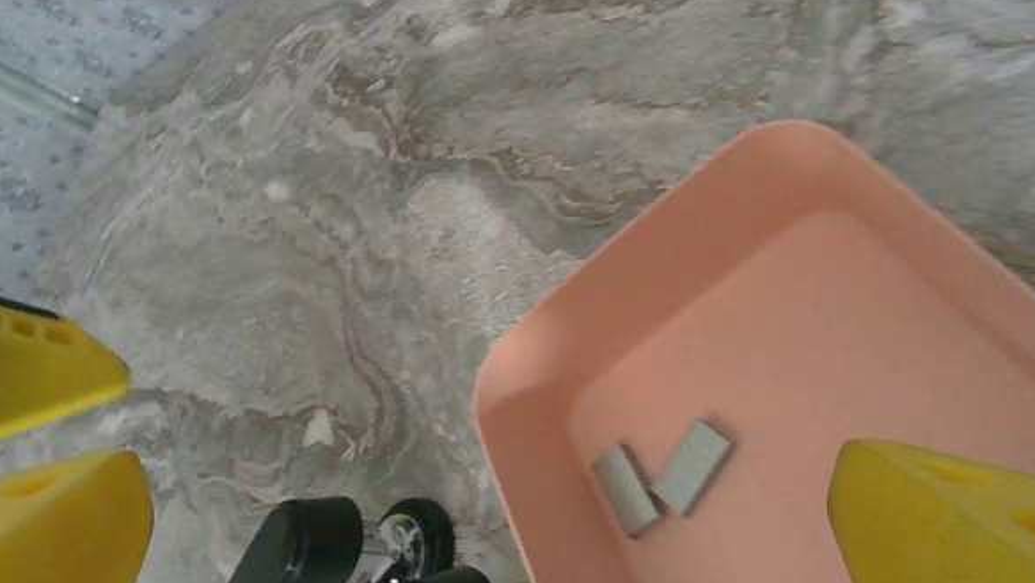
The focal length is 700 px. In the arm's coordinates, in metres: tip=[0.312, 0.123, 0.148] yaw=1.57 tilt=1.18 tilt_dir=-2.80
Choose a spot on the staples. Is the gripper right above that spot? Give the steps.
Staples: pixel (691, 463)
Where the gripper would land: (813, 578)
Error right in the picture ≈ -0.024 m
Error up in the picture ≈ 0.032 m
Picture right, in the arm's axes = (cos(yaw), sin(yaw)) = (cos(1.57), sin(1.57)) = (0.001, 1.000)
Picture up, in the arm's axes = (-sin(yaw), cos(yaw)) = (-1.000, 0.001)
Move = error right × picture right + error up × picture up = -0.024 × (0.001, 1.000) + 0.032 × (-1.000, 0.001) = (-0.032, -0.024) m
Goal = tip + move = (0.312, 0.123) + (-0.032, -0.024) = (0.280, 0.099) m
Distance to move = √((-0.032)² + (-0.024)²) = 0.040 m
Lined up (within 0.02 m)? 0.040 ≥ 0.02, so no
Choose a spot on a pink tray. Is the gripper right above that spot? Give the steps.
Pink tray: pixel (801, 306)
Where the gripper would land: (813, 578)
Error right in the picture ≈ 0.018 m
Error up in the picture ≈ 0.070 m
Picture right, in the arm's axes = (cos(yaw), sin(yaw)) = (cos(1.57), sin(1.57)) = (0.001, 1.000)
Picture up, in the arm's axes = (-sin(yaw), cos(yaw)) = (-1.000, 0.001)
Move = error right × picture right + error up × picture up = 0.018 × (0.001, 1.000) + 0.070 × (-1.000, 0.001) = (-0.070, 0.018) m
Goal = tip + move = (0.312, 0.123) + (-0.070, 0.018) = (0.242, 0.141) m
Distance to move = √((-0.070)² + 0.018²) = 0.072 m
Lined up (within 0.02 m)? 0.072 ≥ 0.02, so no
